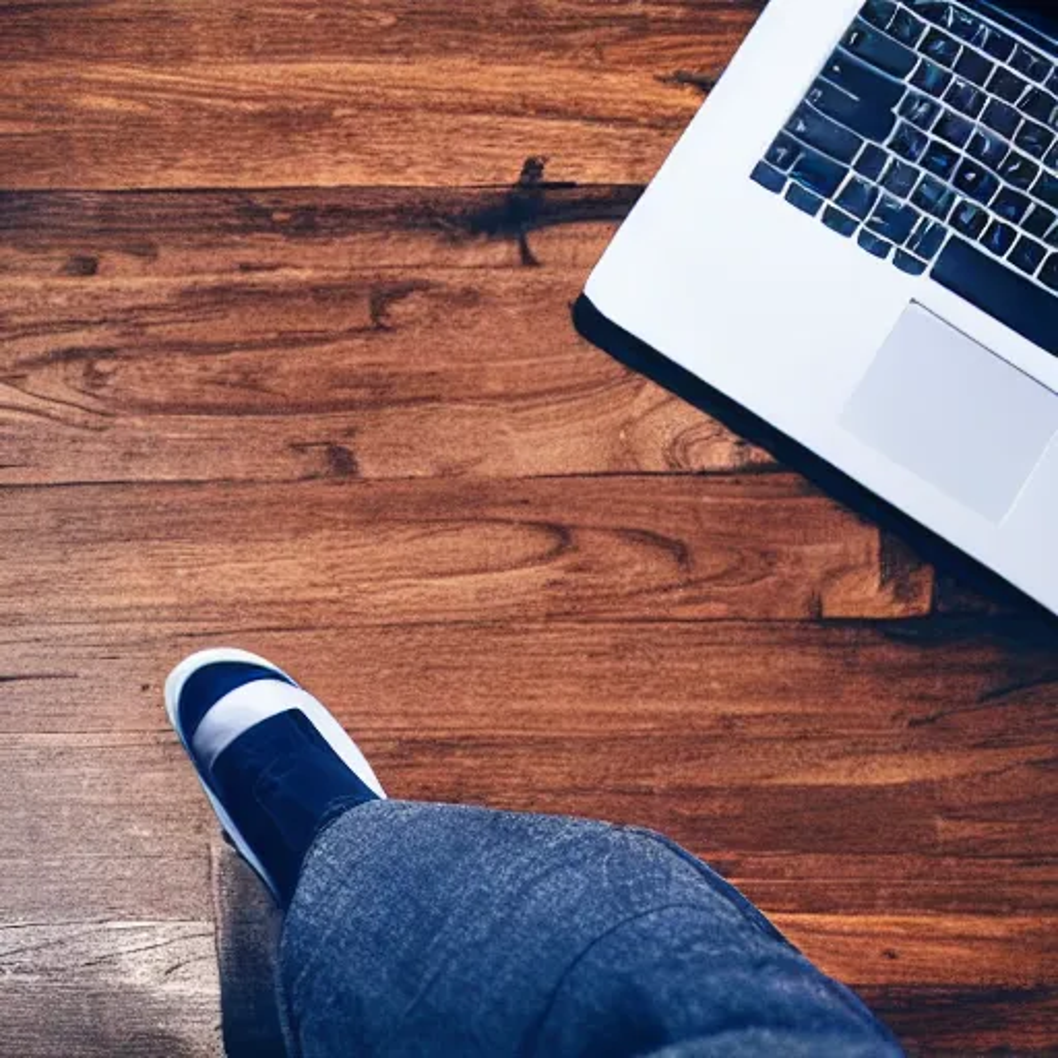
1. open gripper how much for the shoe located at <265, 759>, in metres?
0.115m.
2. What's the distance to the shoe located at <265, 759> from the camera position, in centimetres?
136.2cm.
